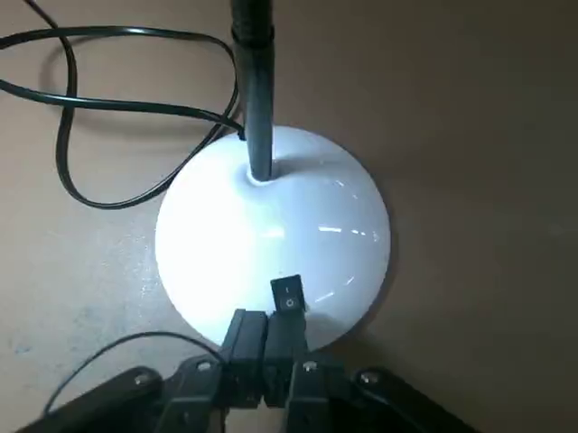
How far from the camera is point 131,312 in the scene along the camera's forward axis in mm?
204

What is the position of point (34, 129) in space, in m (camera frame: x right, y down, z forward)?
(-0.167, -0.059, 0.225)

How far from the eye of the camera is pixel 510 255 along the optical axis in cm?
22.1

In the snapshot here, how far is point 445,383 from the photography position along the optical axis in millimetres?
203

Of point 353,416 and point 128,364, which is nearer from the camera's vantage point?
point 353,416

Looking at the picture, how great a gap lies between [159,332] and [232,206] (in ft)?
0.279

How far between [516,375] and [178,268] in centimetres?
21.0

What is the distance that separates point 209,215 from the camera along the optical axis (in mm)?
208

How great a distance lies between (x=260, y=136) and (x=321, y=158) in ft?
0.254

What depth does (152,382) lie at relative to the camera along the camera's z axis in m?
0.094

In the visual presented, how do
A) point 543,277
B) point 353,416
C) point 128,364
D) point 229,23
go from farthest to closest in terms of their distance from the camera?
point 229,23, point 543,277, point 128,364, point 353,416

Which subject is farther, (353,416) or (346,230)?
(346,230)

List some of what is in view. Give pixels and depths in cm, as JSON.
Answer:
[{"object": "switch", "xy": [287, 292], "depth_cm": 17.9}]

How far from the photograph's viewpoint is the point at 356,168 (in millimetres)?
220

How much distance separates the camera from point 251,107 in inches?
4.86

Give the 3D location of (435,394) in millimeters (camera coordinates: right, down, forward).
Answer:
(84, 102, 202)

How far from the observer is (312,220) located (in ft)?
0.689

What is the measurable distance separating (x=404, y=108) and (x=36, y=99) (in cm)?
21.7
